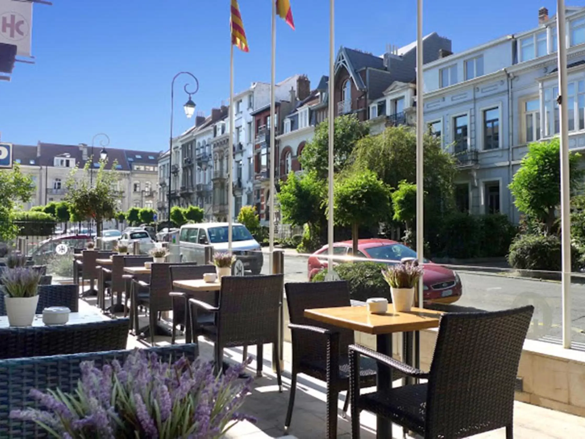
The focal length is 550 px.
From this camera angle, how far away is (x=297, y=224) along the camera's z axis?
93.8 feet

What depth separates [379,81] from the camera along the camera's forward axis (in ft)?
116

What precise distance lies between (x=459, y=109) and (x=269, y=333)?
25.4 meters

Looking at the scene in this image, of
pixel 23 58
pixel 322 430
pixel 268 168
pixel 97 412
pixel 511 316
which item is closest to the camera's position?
pixel 97 412

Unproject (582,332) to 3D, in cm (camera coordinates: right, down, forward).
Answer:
(232, 91, 430)

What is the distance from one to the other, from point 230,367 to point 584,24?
85.4 feet

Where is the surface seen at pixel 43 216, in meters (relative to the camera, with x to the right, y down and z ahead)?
(-16.69, -0.20, 37.95)

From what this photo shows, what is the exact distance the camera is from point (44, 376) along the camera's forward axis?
1.82m

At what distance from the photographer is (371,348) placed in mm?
5980

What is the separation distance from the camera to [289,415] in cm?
412

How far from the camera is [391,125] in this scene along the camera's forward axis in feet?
105

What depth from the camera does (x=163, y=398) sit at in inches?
45.9

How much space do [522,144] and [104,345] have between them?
25730mm

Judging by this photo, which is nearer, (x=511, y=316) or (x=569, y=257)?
(x=511, y=316)

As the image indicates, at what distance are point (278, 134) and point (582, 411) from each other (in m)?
44.5

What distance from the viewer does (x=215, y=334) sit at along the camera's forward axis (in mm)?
5230

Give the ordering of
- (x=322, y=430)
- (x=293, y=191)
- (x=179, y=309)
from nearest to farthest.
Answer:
(x=322, y=430), (x=179, y=309), (x=293, y=191)

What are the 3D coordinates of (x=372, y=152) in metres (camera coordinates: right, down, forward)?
(3.80, -3.20, 25.95)

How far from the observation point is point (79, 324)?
2366 mm

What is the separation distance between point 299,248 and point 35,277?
2819cm

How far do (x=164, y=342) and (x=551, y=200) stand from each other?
15.5 meters

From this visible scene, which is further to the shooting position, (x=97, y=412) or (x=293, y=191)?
(x=293, y=191)
